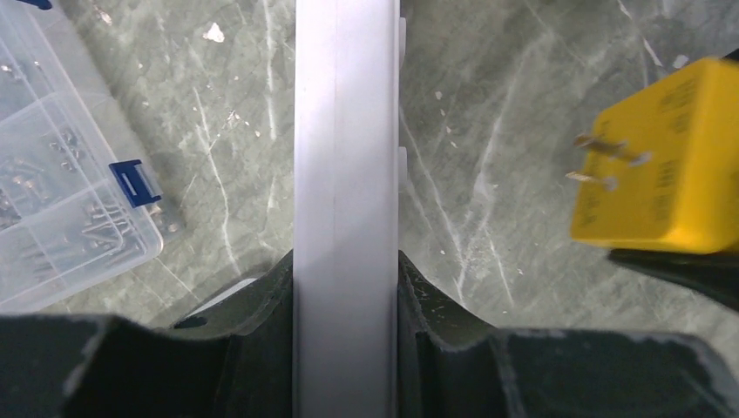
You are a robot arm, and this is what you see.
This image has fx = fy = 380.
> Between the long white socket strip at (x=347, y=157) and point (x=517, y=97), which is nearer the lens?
long white socket strip at (x=347, y=157)
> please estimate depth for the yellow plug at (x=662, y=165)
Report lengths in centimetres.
12.0
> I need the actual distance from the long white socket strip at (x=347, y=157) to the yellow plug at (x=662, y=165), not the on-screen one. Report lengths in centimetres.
10.2
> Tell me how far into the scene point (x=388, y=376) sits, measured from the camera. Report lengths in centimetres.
10.5
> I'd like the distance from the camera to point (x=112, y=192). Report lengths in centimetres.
20.6
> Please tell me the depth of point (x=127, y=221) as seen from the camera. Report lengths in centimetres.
20.9
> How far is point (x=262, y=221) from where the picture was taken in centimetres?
24.6
